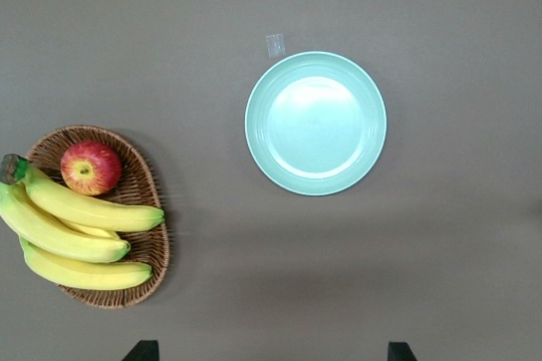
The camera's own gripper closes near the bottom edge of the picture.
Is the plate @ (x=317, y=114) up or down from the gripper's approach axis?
Up.
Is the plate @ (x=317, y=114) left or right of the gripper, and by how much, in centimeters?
Right by 3.6 centimeters.
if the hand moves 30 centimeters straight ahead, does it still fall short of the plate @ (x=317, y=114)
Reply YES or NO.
YES.
